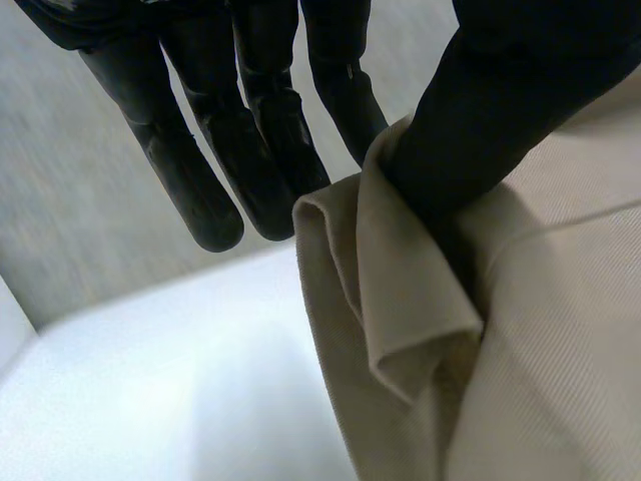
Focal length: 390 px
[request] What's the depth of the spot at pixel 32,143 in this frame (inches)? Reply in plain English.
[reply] I'd say 20.7 inches.
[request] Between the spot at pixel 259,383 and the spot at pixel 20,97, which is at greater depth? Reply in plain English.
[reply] Looks like the spot at pixel 20,97.
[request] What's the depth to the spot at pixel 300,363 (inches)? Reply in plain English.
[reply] About 14.9 inches from the camera.
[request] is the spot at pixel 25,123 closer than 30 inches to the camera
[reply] yes
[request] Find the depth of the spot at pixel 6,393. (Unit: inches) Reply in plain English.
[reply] 18.1 inches, roughly.
